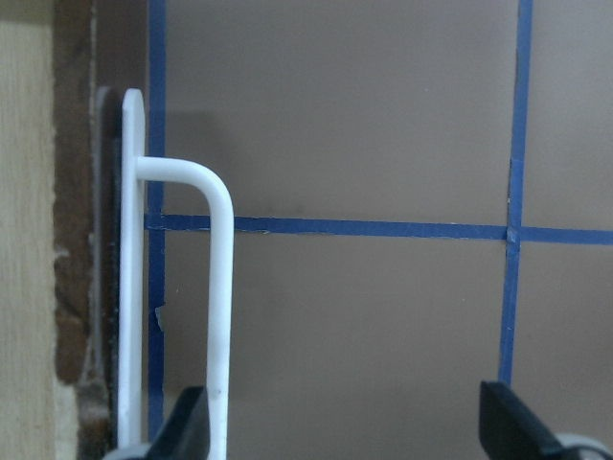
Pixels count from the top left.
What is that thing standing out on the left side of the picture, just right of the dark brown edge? It's a smooth white bar that bends around into a second parallel bar, like a handle or part of a rack.
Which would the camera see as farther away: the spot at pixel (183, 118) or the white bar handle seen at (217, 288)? spot at pixel (183, 118)
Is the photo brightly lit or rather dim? It's rather dim, with muted colours and soft shadows.
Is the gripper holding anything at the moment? Nothing visible between its fingers
